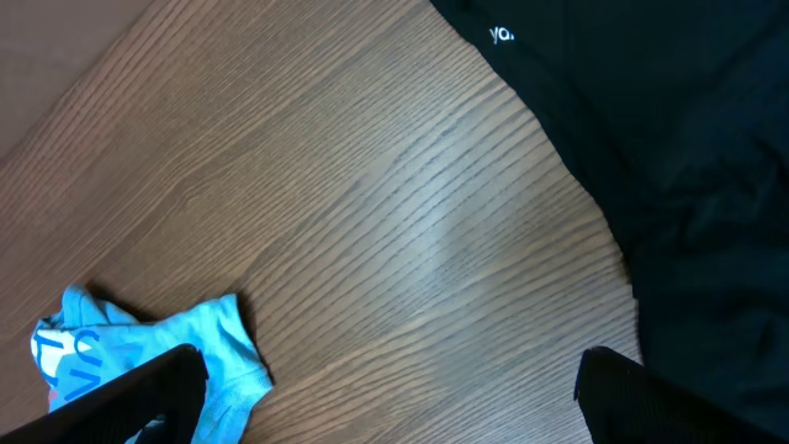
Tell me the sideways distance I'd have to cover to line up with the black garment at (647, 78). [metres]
0.169 m right
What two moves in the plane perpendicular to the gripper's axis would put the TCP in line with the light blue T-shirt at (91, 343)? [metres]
0.291 m left / 0.197 m down
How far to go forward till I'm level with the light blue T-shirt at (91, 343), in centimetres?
roughly 22.5 cm
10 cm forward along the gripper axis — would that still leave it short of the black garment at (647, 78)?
yes
